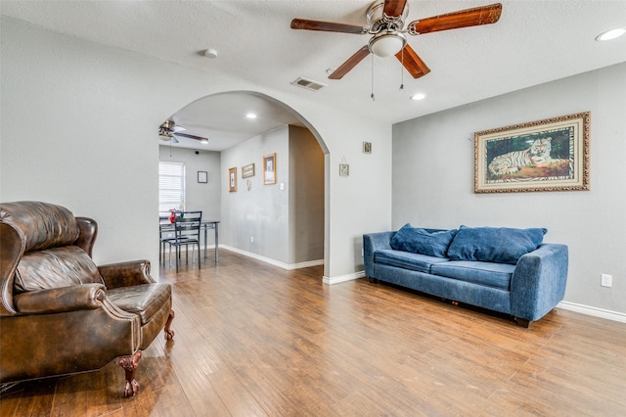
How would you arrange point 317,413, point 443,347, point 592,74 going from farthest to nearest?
point 592,74 → point 443,347 → point 317,413

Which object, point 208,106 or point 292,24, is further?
point 208,106

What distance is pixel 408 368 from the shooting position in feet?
6.30

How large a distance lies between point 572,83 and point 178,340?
454 centimetres

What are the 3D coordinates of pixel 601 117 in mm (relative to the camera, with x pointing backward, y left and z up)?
(-2818, -2849, 895)

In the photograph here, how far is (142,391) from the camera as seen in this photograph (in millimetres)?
1682

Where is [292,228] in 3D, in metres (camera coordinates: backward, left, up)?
(-4.98, 0.35, -0.35)

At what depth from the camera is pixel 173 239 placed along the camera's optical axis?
5094mm

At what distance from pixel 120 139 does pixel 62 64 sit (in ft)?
2.16

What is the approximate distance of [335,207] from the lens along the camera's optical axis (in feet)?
13.2

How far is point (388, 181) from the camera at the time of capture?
470 cm

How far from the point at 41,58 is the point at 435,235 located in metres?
4.24

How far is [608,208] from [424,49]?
2.39m

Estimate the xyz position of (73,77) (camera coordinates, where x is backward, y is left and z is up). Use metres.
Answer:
(-2.27, 1.91, 1.04)

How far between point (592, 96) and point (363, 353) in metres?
3.37

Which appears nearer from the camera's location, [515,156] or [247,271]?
[515,156]

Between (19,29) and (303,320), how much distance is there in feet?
10.5

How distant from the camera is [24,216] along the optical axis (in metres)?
1.65

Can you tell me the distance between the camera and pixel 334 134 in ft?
13.2

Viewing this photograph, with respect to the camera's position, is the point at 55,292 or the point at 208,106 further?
the point at 208,106

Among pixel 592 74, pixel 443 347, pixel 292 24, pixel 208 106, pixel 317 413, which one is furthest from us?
pixel 208 106

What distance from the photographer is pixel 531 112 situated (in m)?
3.26

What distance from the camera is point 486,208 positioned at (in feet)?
11.9
